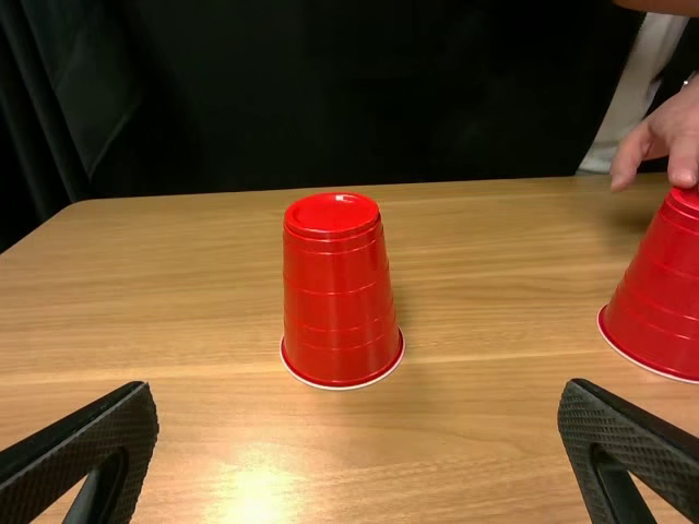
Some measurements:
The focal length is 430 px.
[request] Depth to the spot at pixel <273, 96>, please. Reply in plain English.
[reply] About 26.0 inches from the camera.
[request] what is distance of the spot at pixel <251, 166> to the camera
Reply in plain English.
[reply] Approximately 28.2 inches.
[request] What is the Euclidean distance between the spot at pixel <45, 66> and the spot at pixel <154, 497>? Reply in plain English.
[reply] It's about 27.2 inches.
[request] How far away from the viewer does the spot at pixel <132, 486> sit? Reply in plain English.
[reply] The camera is 2.9 inches from the spot at pixel <132, 486>.
[request] Who's farther from the camera here, the spot at pixel <45, 66> or the spot at pixel <650, 399>? Reply in plain English.
[reply] Farther: the spot at pixel <45, 66>
